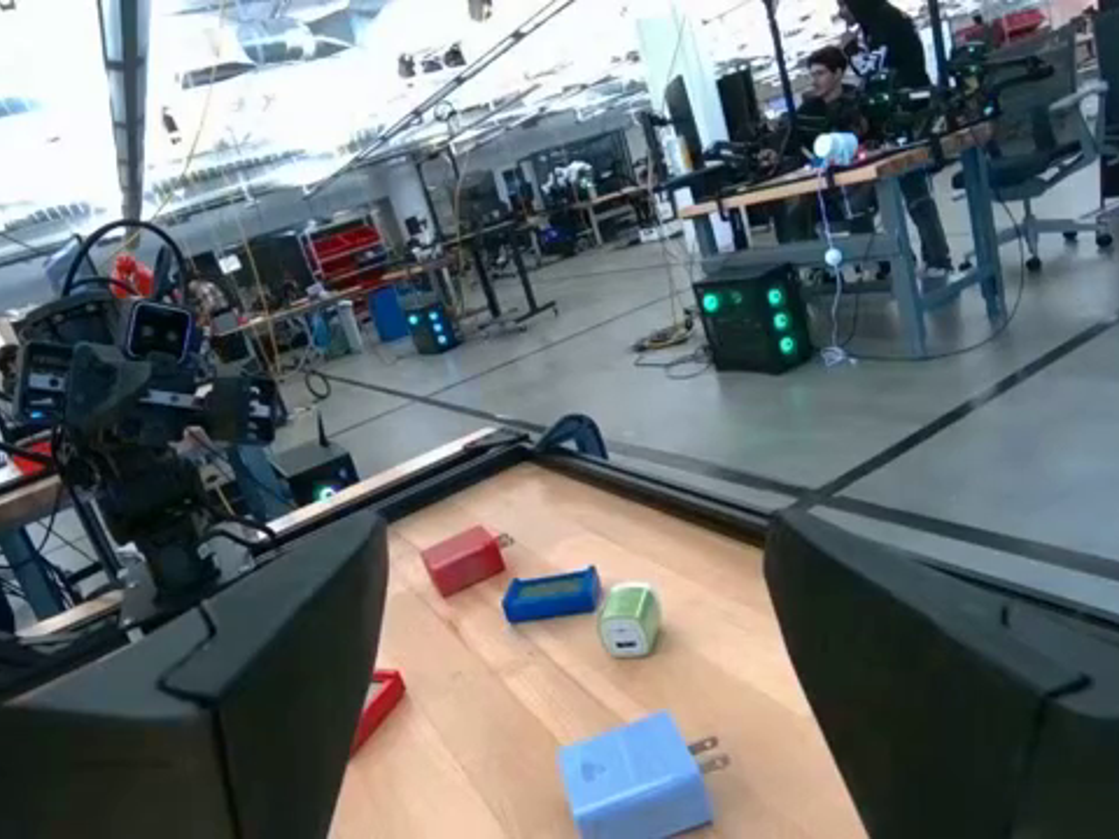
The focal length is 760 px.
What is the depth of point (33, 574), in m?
1.78
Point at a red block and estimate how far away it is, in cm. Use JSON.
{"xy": [462, 560], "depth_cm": 58.6}
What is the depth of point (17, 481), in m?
1.91
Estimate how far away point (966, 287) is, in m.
3.46
